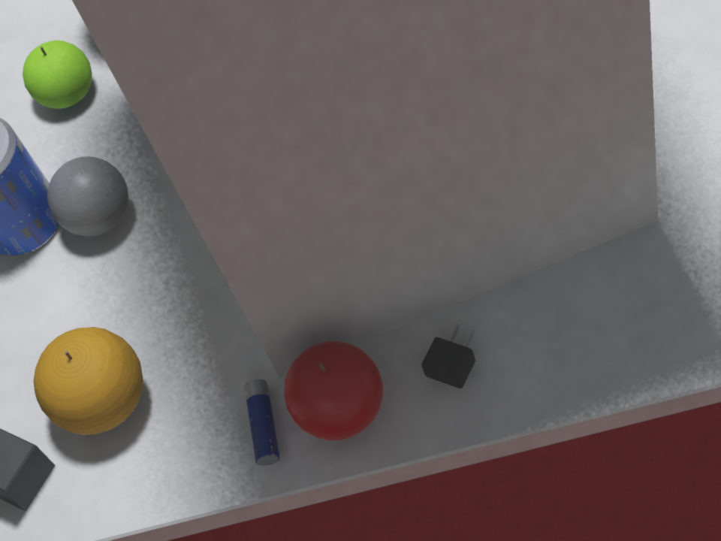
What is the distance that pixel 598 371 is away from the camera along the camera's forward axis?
107.7 cm

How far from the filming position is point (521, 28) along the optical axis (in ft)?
2.925

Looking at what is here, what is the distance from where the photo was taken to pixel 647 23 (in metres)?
0.930

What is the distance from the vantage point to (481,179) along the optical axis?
3.304 feet

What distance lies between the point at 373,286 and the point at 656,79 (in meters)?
0.319

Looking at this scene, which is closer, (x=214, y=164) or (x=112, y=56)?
(x=112, y=56)

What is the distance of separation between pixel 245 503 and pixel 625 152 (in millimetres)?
380

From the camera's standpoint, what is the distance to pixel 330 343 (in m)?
1.066

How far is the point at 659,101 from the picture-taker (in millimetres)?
1188

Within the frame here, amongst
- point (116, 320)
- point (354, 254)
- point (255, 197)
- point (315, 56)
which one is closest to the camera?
point (315, 56)

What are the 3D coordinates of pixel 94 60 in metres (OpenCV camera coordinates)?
(-0.245, -0.193, 1.334)

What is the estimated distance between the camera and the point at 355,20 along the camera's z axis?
0.836 meters

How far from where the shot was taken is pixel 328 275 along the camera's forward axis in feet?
3.405

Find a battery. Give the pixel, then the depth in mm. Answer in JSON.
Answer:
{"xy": [261, 422], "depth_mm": 1090}

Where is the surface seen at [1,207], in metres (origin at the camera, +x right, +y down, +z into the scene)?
(-0.291, -0.051, 1.174)

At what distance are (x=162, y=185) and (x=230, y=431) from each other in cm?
24.8

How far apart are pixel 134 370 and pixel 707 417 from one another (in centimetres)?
106.7

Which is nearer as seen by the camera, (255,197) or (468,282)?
(255,197)
